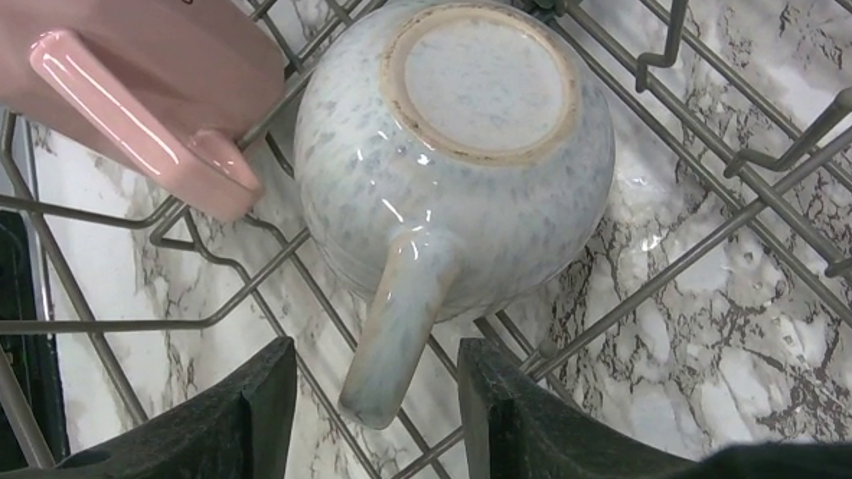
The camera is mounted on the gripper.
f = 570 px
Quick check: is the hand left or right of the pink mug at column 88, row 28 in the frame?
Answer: right
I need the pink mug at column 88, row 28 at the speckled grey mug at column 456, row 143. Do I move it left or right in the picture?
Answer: right
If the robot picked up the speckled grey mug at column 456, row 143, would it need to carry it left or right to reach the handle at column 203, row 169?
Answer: left
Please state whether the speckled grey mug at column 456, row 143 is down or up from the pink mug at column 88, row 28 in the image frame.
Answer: down
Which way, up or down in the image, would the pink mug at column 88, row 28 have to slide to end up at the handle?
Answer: down
